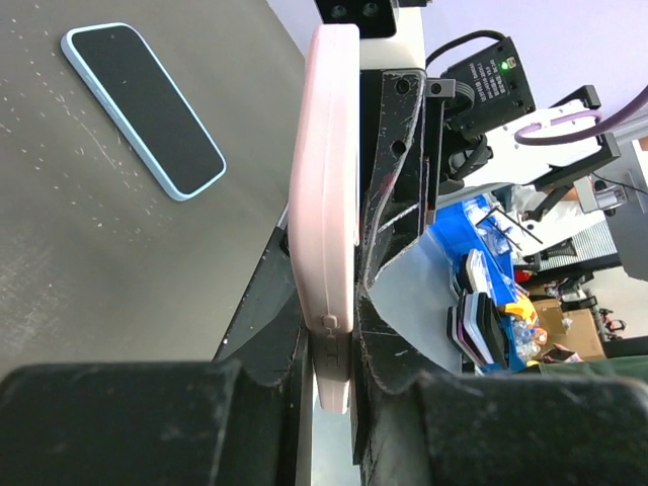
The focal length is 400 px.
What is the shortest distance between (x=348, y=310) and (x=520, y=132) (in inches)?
15.34

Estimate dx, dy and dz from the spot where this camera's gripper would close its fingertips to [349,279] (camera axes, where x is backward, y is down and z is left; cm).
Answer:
(6.6, -1.1, -0.3)

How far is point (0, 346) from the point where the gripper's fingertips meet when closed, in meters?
0.199

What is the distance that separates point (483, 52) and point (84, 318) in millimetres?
325

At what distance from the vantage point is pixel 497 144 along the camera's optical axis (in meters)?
0.397

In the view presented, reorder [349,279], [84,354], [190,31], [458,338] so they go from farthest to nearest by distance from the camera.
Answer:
1. [458,338]
2. [190,31]
3. [84,354]
4. [349,279]

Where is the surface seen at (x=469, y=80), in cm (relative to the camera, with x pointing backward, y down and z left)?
(-27.6, -11.5, -9.8)

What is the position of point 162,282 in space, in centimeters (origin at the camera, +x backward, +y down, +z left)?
(-31.0, 3.1, 13.1)

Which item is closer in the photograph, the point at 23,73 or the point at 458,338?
the point at 23,73

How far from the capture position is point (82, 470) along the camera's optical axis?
0.030m

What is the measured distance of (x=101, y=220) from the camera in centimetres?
28.4

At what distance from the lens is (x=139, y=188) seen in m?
0.317

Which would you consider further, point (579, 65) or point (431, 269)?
point (431, 269)

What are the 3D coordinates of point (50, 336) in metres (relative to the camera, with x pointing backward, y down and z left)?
(-0.237, 0.056, 0.169)

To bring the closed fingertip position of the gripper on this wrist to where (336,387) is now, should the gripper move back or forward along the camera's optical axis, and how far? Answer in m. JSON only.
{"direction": "back", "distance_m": 0.033}

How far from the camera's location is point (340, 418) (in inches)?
17.00

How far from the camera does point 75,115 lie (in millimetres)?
290

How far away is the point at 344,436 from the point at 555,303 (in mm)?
4219

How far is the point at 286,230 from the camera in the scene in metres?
0.455

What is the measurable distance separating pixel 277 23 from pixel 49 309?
0.514m

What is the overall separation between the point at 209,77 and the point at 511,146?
12.89 inches

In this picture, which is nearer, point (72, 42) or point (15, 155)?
point (15, 155)

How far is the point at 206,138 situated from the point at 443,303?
58.9cm

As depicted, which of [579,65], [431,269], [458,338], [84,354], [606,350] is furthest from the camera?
[606,350]

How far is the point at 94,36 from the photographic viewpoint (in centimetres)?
30.8

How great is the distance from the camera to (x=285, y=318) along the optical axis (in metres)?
0.108

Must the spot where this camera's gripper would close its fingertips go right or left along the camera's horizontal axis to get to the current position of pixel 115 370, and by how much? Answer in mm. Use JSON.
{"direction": "left", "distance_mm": 20}
